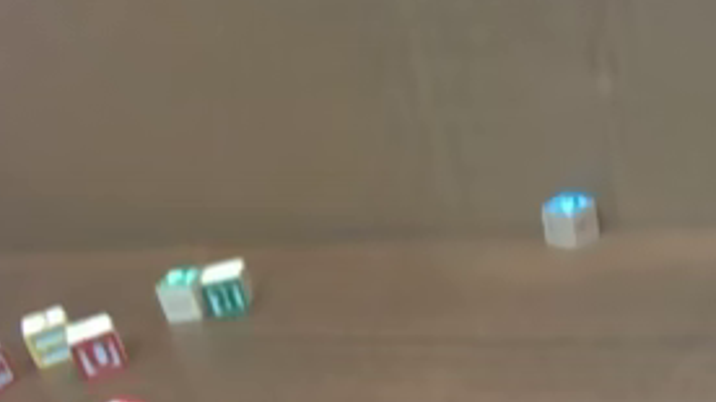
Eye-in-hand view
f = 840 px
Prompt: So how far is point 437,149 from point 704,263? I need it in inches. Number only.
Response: 9.2

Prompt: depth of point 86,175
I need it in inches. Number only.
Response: 36.1

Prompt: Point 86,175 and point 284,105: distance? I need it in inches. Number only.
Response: 11.1

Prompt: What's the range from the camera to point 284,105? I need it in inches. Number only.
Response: 29.2

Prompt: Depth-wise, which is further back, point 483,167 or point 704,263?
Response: point 483,167

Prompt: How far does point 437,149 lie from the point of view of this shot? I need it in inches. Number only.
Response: 26.8

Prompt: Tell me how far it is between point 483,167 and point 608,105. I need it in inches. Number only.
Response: 4.5

